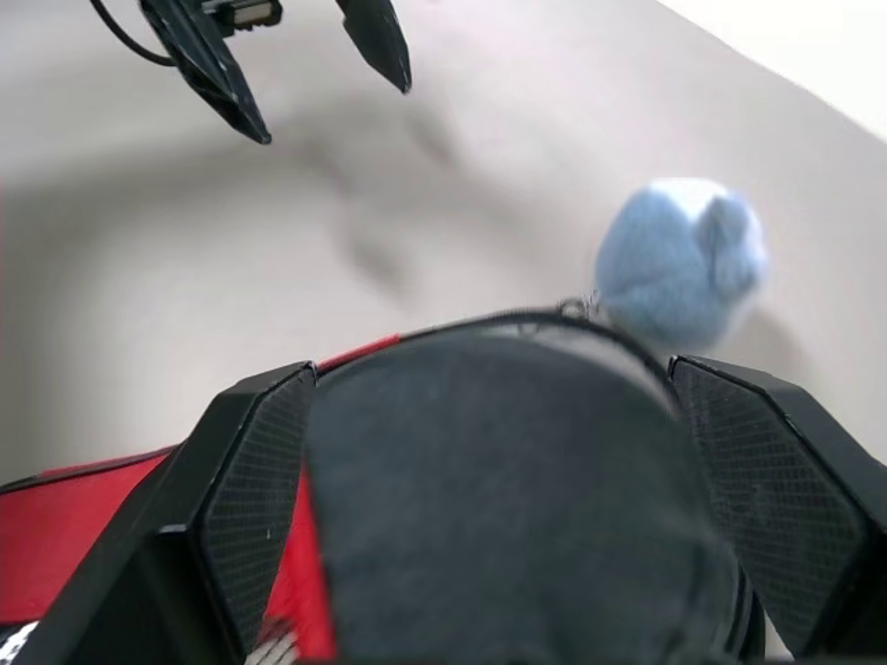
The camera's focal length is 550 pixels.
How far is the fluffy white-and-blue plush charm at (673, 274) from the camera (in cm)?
23.7
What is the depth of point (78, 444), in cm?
20.6
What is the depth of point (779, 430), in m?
0.072
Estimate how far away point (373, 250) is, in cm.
28.4
